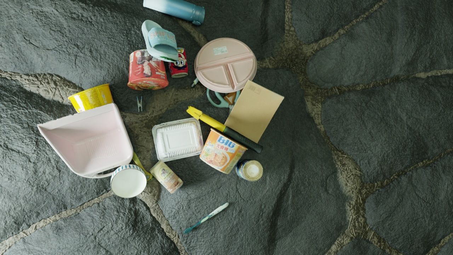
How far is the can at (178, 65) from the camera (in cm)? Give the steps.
Opposite edges: (177, 47), (181, 77)
Physical size parallel to the image plane: about 10.6 cm
Apparent size = sqrt((181 - 177)^2 + (77 - 47)^2) = 30 px
Focal length: about 320 px
Depth = focal length * physical size / apparent size = 320 * 10.6 / 30 = 113.1 cm
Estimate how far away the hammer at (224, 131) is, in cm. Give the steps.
Opposite edges: (187, 108), (261, 151)
Physical size parallel to the image plane: about 29.9 cm
Apparent size = sqrt((261 - 187)^2 + (151 - 108)^2) = 86 px
Depth = focal length * physical size / apparent size = 320 * 29.9 / 86 = 111.3 cm
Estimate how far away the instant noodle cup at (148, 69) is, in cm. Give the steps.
Opposite edges: (127, 83), (168, 83)
Physical size parallel to the image plane: about 14.1 cm
Apparent size = 168 - 127 = 41 px
Depth = focal length * physical size / apparent size = 320 * 14.1 / 41 = 110.0 cm
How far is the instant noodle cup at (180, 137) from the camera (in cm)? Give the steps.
Opposite edges: (154, 144), (201, 133)
Physical size parallel to the image plane: about 17.2 cm
Apparent size = sqrt((201 - 154)^2 + (144 - 133)^2) = 48 px
Depth = focal length * physical size / apparent size = 320 * 17.2 / 48 = 114.7 cm
